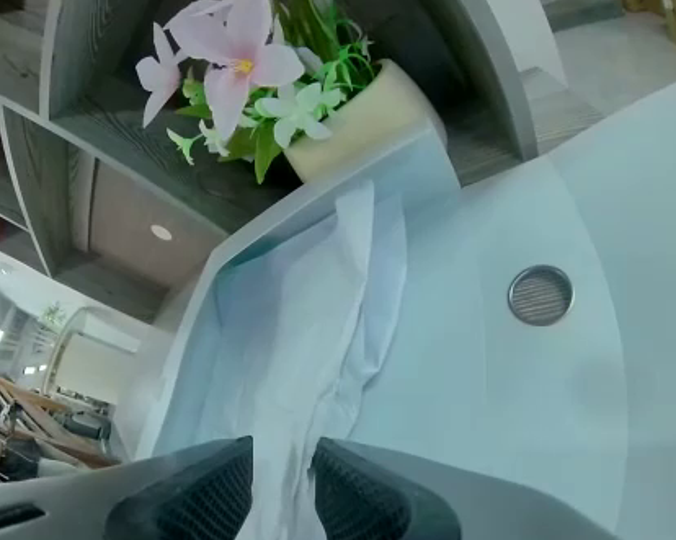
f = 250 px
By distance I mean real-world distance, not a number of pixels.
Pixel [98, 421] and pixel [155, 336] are 366 centimetres apart.
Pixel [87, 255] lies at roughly 50 centimetres from the camera.
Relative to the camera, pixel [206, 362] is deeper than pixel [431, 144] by 5 centimetres.
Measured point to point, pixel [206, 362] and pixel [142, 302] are 63 centimetres apart.
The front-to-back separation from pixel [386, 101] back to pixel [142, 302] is 46 centimetres.
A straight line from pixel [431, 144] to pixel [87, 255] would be 85 centimetres long.
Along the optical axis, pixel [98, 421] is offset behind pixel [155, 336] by 147 centimetres.
